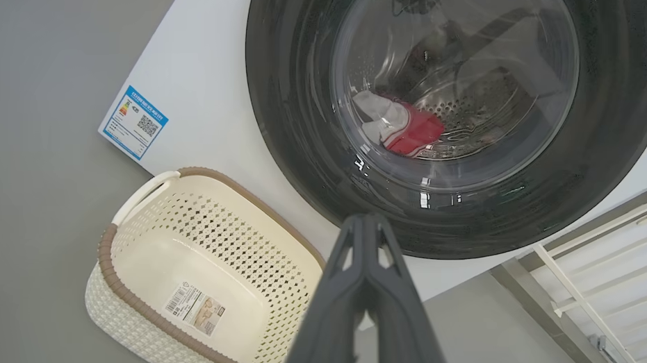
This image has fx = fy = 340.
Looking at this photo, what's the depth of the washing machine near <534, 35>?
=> 36.9 cm
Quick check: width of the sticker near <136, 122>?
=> 6.6 cm
